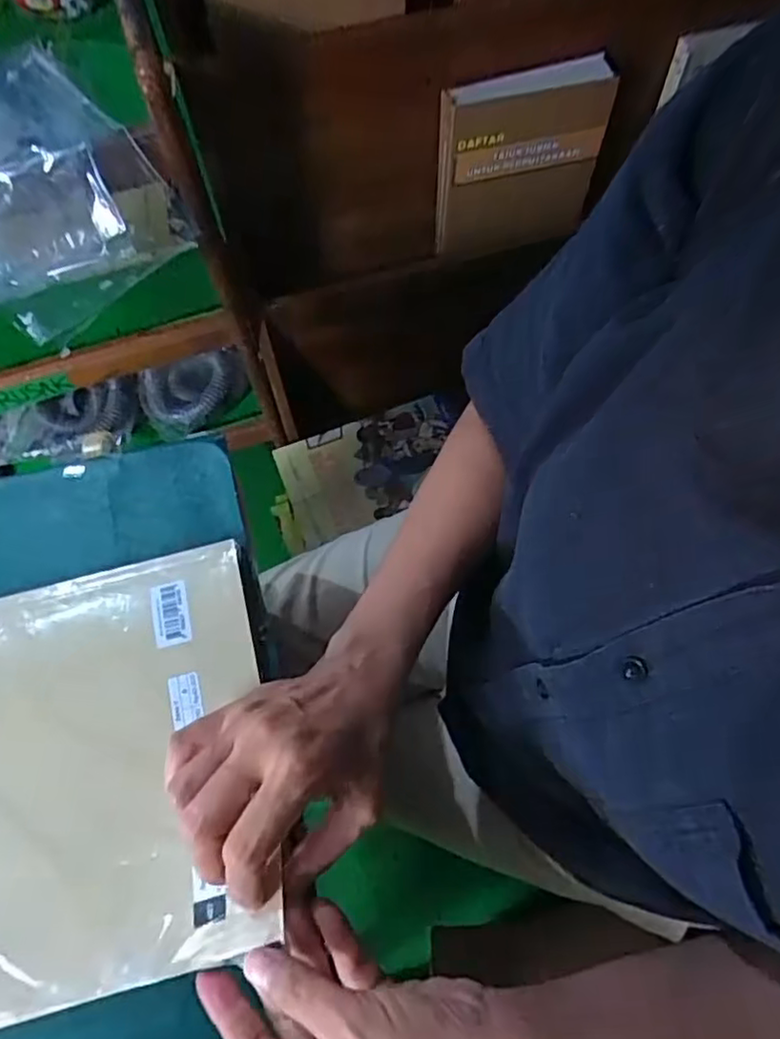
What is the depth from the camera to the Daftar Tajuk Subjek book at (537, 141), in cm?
79.9
